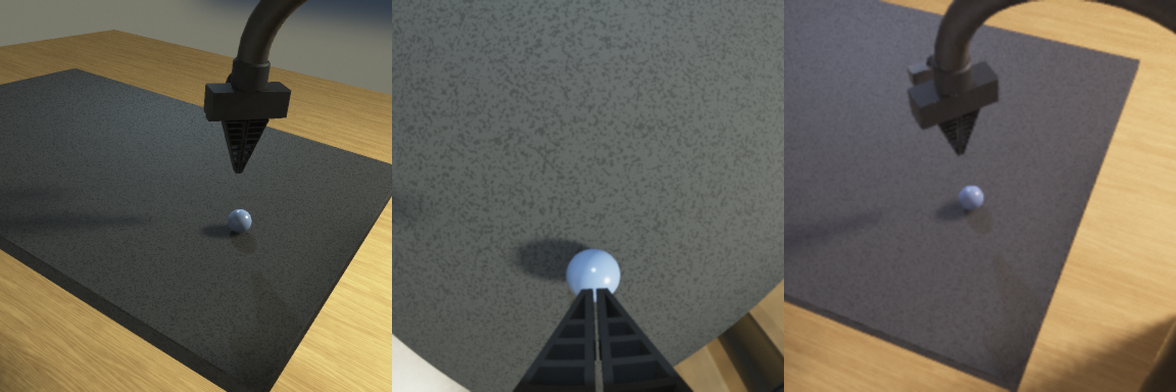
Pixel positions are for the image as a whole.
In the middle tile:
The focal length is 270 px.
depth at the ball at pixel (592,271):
18 centimeters
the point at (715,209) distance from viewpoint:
20 centimeters
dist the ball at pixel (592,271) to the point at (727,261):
13 centimeters
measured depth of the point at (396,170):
19 centimeters
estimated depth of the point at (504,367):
25 centimeters
